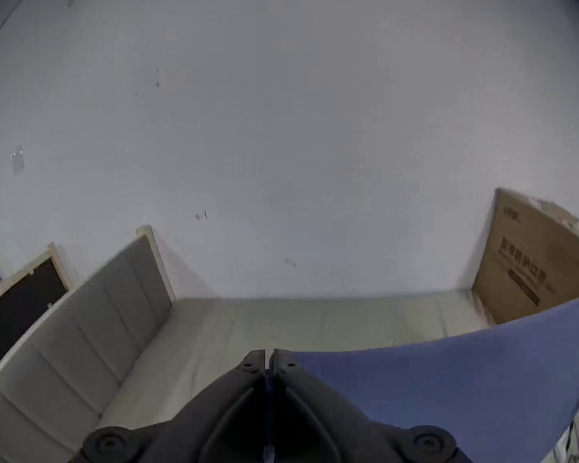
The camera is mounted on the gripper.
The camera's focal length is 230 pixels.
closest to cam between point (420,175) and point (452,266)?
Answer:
point (420,175)
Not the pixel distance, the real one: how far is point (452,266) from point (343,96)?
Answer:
83 cm
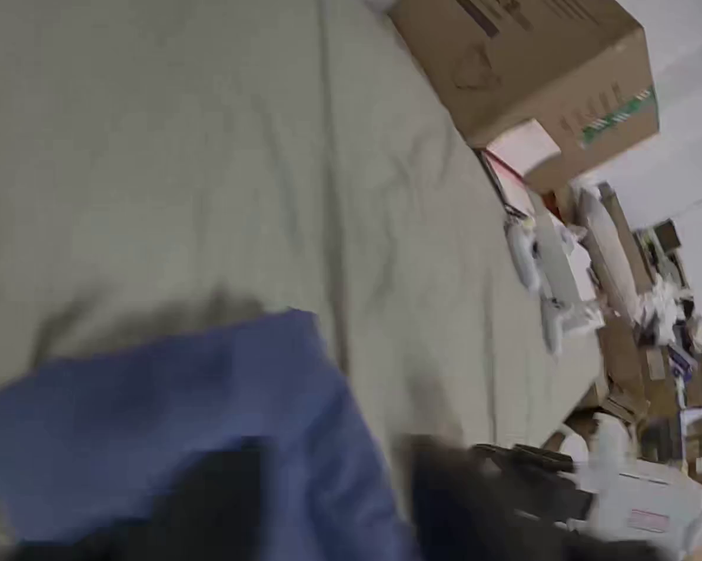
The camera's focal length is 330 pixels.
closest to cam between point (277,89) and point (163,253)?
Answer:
point (163,253)
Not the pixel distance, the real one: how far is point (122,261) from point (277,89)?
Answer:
27 cm
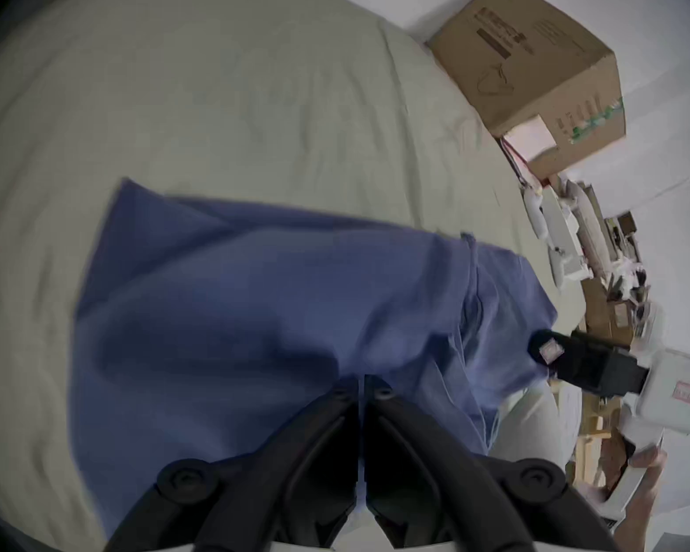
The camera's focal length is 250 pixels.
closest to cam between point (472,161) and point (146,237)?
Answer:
point (146,237)
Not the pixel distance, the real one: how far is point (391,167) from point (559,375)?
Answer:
26 cm
